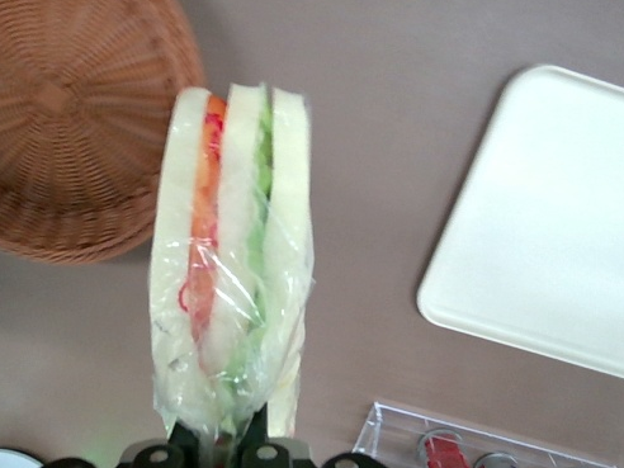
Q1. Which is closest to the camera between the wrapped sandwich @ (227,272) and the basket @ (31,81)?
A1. The wrapped sandwich is the nearer one.

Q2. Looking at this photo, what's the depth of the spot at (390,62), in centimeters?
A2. Looks like 44.4 centimeters.

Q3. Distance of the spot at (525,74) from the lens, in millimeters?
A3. It's 442 millimeters away.

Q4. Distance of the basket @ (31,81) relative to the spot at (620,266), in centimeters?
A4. approx 59.2 centimeters

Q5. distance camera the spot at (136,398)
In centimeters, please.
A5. 57.3 centimeters, roughly.

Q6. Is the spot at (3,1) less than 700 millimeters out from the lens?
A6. Yes.

